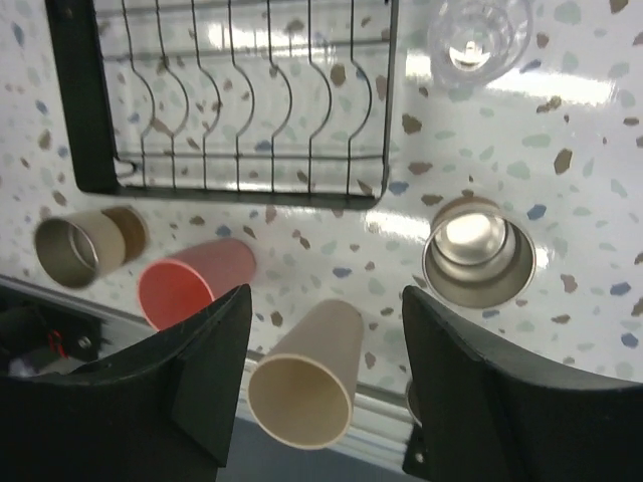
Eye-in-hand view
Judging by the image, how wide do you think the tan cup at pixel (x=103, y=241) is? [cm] Probably around 6.7 cm.
